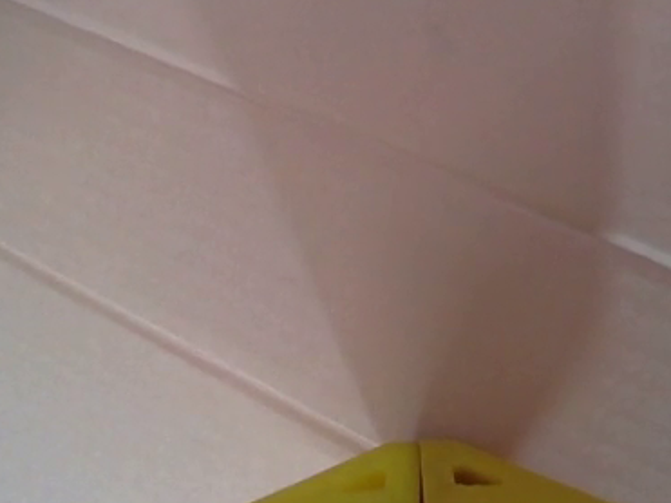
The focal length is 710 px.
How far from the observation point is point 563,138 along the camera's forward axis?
0.073m

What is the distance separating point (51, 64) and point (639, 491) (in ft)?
0.320

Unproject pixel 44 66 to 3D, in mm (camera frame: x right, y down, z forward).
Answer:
(-42, -27, 106)

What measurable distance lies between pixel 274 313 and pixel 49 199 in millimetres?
42

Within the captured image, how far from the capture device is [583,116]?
7.1 centimetres

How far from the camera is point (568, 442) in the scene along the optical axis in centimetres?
8.5

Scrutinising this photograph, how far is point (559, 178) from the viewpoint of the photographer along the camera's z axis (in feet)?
0.244

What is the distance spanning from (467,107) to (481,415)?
3.9cm

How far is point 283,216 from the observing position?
0.094 m

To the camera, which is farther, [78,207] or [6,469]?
[6,469]

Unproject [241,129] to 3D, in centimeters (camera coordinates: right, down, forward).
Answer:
(-1.2, -1.6, 9.3)

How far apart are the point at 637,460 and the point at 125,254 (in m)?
0.077

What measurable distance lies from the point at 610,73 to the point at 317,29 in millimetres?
34

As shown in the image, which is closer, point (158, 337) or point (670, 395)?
point (670, 395)

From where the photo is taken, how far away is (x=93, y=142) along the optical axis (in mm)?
106

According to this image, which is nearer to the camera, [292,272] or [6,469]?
[292,272]

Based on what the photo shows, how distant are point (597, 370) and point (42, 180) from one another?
0.283 feet

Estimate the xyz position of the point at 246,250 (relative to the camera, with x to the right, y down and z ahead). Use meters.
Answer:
(-0.012, 0.000, 0.099)

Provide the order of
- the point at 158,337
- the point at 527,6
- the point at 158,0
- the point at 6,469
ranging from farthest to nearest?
1. the point at 6,469
2. the point at 158,337
3. the point at 158,0
4. the point at 527,6

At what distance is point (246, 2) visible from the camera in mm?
86

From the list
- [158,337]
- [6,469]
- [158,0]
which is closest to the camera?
[158,0]

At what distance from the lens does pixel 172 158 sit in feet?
0.328

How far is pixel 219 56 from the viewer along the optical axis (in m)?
0.091
